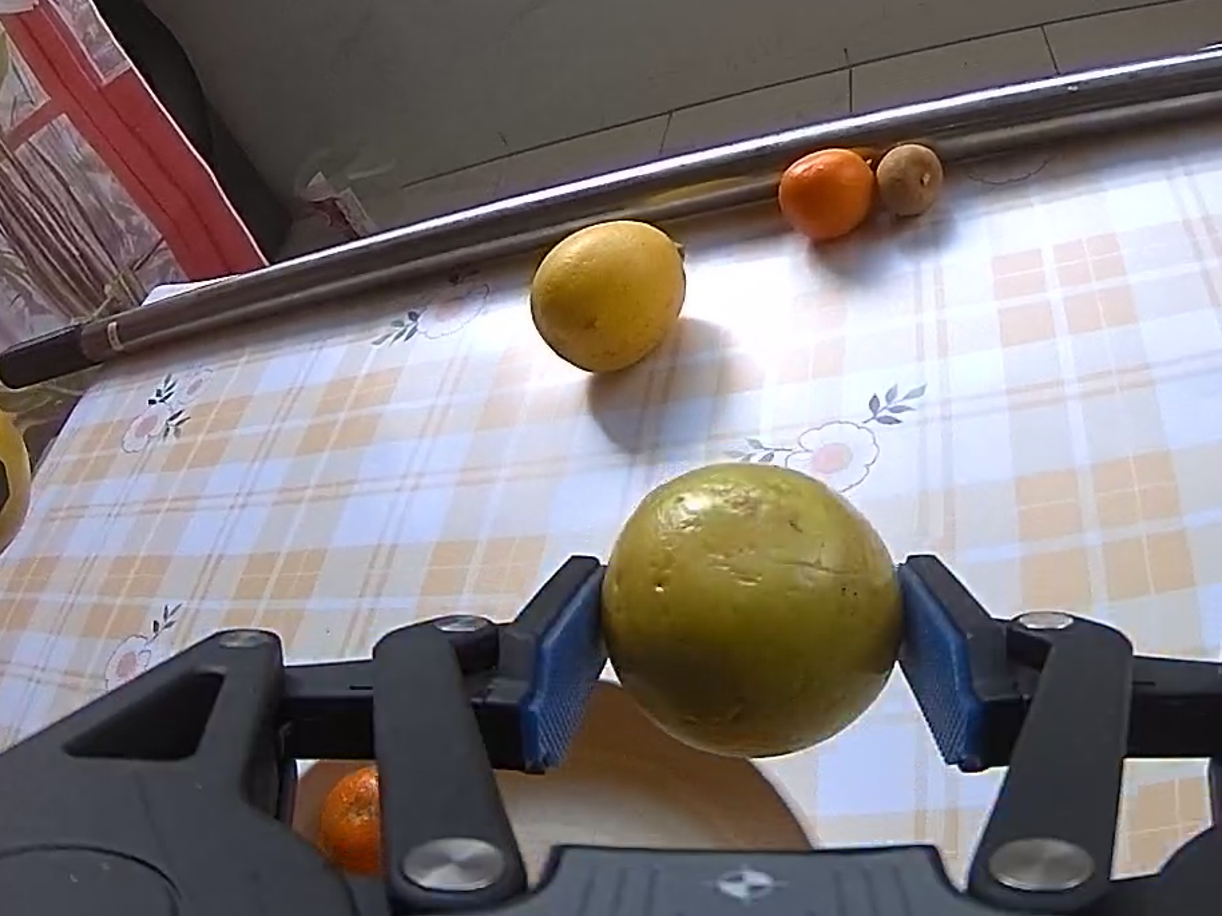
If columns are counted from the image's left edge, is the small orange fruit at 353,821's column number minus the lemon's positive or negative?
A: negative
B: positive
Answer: A: negative
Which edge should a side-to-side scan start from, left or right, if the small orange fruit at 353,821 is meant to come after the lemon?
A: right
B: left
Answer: A: right
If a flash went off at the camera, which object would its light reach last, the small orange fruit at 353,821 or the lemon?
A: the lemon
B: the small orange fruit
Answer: A: the lemon
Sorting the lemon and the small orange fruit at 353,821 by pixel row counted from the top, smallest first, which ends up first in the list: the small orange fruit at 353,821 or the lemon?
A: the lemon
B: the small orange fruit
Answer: A: the lemon
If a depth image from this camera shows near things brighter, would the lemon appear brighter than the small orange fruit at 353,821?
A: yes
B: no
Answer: B: no
